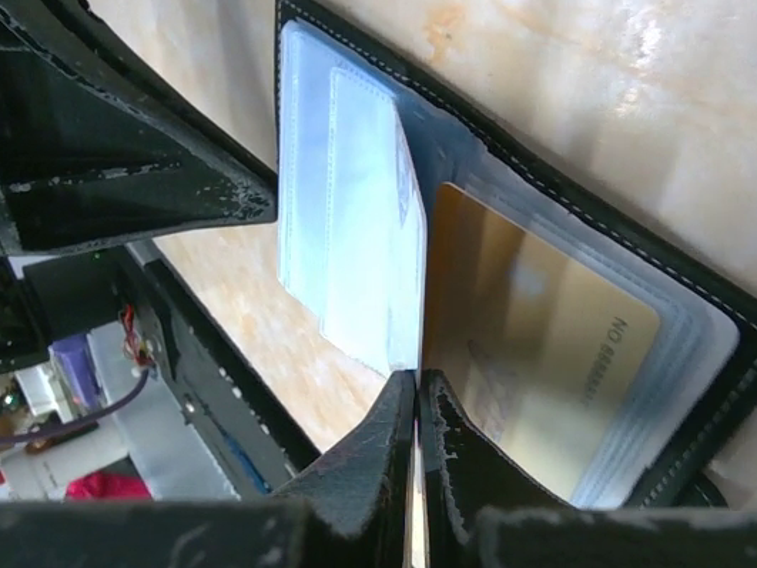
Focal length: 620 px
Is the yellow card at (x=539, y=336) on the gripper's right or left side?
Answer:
right
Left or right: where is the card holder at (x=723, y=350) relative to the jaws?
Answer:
right
